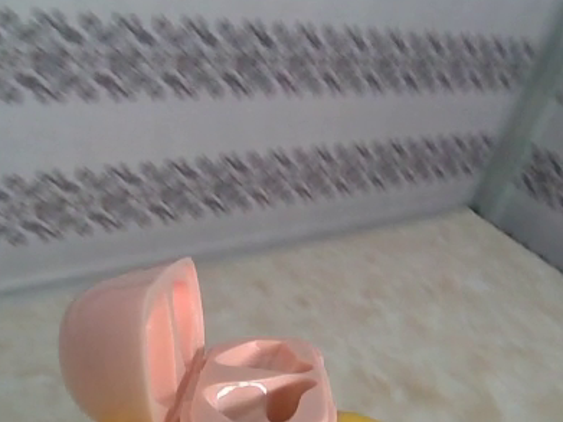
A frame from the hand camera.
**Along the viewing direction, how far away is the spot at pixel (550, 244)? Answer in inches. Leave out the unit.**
32.1

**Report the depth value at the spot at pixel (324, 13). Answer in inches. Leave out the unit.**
21.7

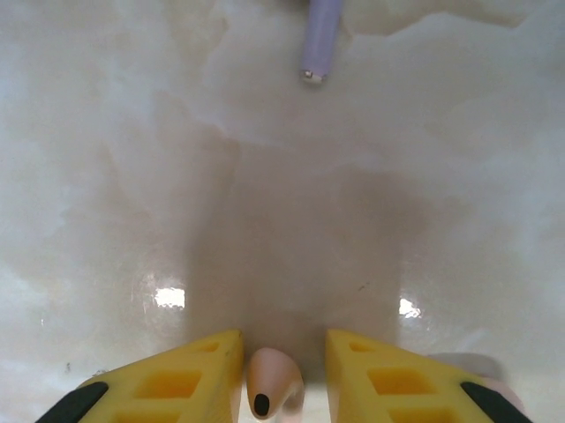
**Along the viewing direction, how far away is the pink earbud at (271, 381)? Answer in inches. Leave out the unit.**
3.3

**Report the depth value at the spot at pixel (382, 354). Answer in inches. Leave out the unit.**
3.0

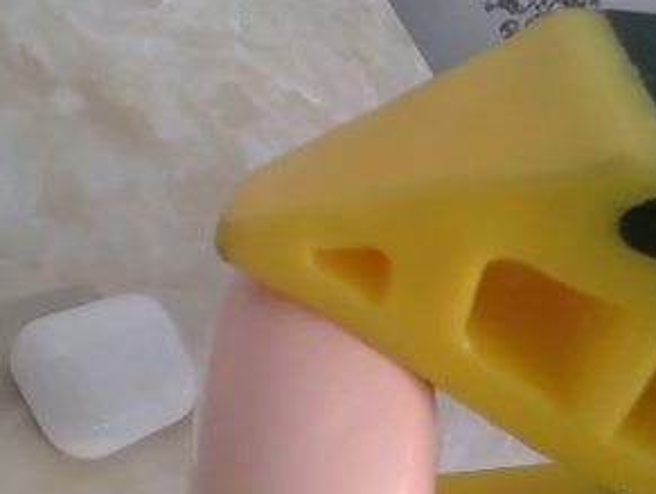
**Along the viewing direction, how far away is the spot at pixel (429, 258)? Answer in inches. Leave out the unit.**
2.6

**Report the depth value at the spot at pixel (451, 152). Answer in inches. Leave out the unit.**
2.7

